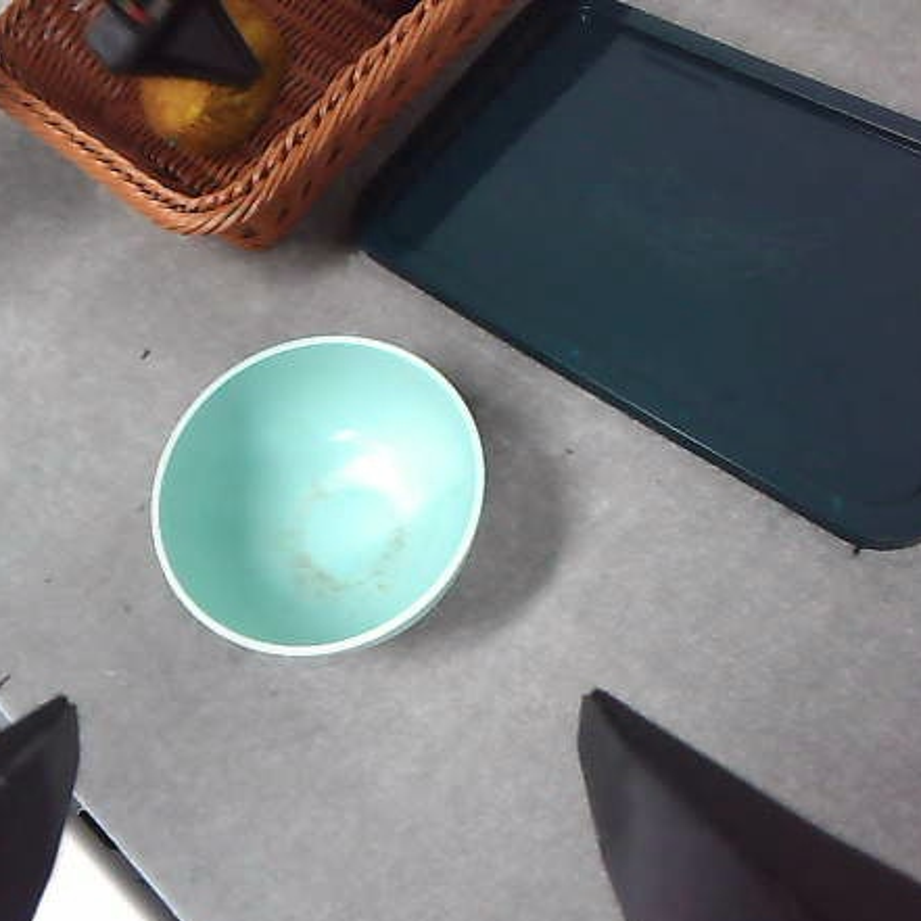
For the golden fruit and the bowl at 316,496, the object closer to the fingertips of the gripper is the bowl.
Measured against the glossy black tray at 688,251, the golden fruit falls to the left in the image.
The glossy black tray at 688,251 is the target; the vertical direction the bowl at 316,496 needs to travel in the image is up.
